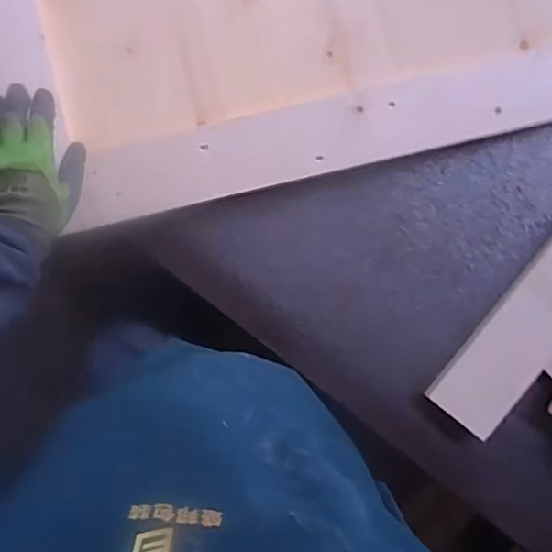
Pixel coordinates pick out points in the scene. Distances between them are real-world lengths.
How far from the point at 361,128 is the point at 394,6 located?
167mm

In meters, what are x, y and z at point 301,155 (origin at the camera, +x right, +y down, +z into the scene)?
(0.031, -0.149, 0.660)

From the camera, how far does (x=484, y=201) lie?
71.8 centimetres

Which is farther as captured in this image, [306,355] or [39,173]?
[306,355]

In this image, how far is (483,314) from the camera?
0.726 m

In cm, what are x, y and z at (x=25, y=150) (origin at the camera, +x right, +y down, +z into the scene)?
(-25.7, -12.8, 53.1)

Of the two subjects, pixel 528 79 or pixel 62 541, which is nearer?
pixel 62 541

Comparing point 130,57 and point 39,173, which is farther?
point 130,57

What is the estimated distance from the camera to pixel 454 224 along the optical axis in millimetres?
716

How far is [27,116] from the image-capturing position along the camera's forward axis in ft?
1.786

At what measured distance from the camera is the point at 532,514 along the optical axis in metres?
0.772

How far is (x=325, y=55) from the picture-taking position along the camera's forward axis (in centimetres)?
66.9

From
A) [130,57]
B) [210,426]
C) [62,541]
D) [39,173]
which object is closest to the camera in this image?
[62,541]

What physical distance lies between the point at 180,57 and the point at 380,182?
0.297 meters

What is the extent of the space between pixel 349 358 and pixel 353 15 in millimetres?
440

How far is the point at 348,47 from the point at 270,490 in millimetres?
556

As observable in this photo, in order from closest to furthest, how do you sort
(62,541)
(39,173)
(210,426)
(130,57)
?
(62,541), (210,426), (39,173), (130,57)

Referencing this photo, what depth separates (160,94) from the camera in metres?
0.655

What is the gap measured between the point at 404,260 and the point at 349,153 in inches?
6.27

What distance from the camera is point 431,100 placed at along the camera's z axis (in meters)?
0.677

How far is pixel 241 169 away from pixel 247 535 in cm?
48.1

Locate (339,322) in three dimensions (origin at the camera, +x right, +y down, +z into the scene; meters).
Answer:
(0.083, 0.061, 0.712)

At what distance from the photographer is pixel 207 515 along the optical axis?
0.849 ft
